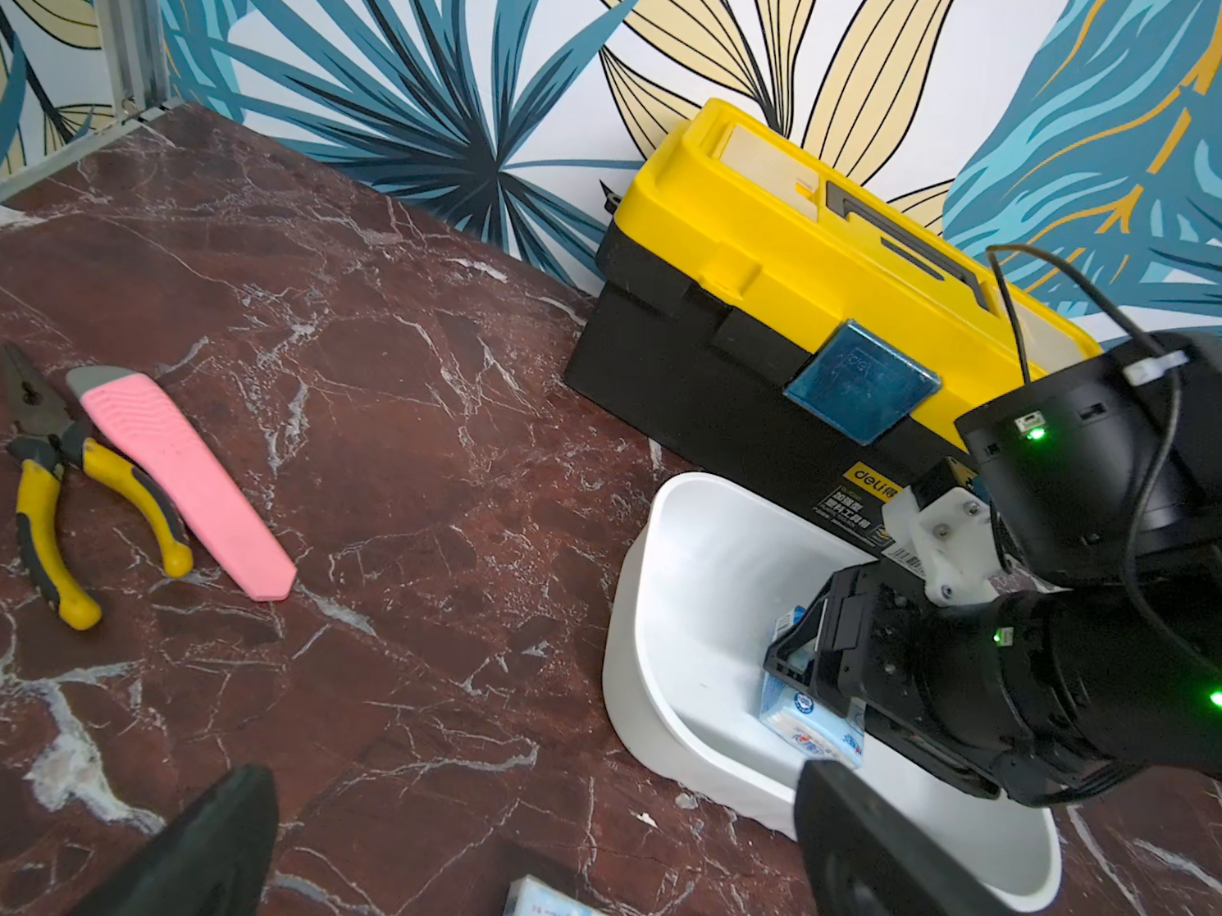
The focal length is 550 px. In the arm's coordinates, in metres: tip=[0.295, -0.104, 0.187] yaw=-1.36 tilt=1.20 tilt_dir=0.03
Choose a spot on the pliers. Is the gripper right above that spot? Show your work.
Pliers: at (56, 442)
Where the gripper would land: (356, 884)
Gap right in the picture ≈ -0.176 m
Gap up in the picture ≈ 0.160 m
Picture right, in the arm's axes = (cos(yaw), sin(yaw)) = (cos(-1.36), sin(-1.36)) = (0.209, -0.978)
Picture up, in the arm's axes = (-sin(yaw), cos(yaw)) = (0.978, 0.209)
Move = gap right * picture right + gap up * picture up = -0.176 * (0.209, -0.978) + 0.160 * (0.978, 0.209) = (0.120, 0.206) m
Target = tip + move = (0.295, -0.104) + (0.120, 0.206) = (0.415, 0.102) m
Distance to move = sqrt(0.120^2 + 0.206^2) = 0.238 m
Lined up (within 0.02 m)? 0.238 >= 0.02, so no
